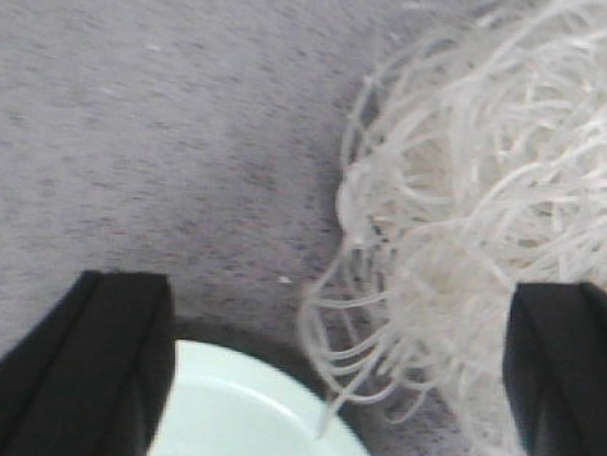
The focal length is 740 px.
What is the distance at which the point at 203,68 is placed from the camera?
0.328 m

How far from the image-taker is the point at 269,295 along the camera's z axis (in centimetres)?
30.3

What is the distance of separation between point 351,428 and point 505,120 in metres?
0.130

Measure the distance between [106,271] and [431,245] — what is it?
0.456ft

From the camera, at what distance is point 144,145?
0.322 m

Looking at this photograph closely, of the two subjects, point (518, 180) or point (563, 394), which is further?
point (518, 180)

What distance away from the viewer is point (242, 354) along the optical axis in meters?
0.298

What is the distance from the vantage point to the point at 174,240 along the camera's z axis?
312 millimetres

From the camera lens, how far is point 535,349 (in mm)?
97

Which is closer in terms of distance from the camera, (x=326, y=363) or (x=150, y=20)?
(x=326, y=363)

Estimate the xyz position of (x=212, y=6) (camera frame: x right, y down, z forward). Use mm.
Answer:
(-42, -101, 335)

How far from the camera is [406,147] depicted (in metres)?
0.283

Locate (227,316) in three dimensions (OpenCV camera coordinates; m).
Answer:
(-0.030, 0.035, 0.302)

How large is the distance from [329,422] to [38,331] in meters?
0.186

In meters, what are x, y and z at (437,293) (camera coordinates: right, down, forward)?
(0.046, 0.023, 0.257)

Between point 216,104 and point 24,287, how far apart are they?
0.108 m

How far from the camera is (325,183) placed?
0.312 meters

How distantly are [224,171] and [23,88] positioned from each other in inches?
3.89

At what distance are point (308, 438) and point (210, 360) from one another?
4.6 centimetres

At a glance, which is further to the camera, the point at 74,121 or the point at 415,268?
the point at 74,121

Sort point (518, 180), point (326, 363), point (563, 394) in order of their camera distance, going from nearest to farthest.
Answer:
point (563, 394), point (518, 180), point (326, 363)

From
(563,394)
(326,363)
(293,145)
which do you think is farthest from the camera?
(293,145)

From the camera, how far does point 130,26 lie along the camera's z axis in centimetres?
33.6
